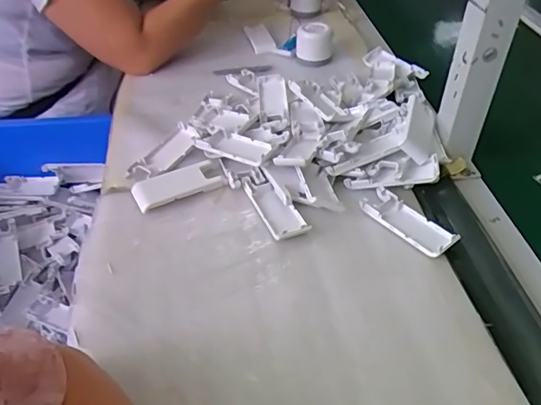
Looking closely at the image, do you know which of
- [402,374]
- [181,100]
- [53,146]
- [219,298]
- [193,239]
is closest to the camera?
[402,374]

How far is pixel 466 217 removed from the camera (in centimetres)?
51.9

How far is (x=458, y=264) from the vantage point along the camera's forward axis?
492 millimetres

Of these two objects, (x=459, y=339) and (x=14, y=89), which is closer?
(x=459, y=339)

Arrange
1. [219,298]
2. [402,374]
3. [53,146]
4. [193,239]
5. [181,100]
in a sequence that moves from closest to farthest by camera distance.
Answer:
1. [402,374]
2. [219,298]
3. [193,239]
4. [181,100]
5. [53,146]

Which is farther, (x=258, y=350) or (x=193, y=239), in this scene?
(x=193, y=239)

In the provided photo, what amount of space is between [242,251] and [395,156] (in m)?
0.213

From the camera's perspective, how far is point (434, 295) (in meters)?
0.449

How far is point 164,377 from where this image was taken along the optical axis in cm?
38.8

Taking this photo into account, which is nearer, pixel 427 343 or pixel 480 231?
pixel 427 343

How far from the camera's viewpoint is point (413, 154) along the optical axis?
55.7 cm

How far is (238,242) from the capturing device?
0.493m

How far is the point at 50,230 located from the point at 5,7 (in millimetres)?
336

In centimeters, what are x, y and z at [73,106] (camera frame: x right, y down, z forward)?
(-33.4, -16.3, 81.7)

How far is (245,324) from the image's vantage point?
0.425 meters

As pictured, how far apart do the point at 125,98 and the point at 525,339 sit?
0.582m

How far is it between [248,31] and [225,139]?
31.0cm

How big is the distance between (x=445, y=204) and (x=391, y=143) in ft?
0.302

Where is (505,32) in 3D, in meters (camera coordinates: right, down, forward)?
(0.244, -0.176, 0.499)

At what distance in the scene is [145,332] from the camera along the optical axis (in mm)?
427

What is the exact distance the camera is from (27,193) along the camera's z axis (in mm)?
788

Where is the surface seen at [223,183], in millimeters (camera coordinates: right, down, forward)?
(-54, -21, 553)

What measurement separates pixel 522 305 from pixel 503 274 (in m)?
0.035
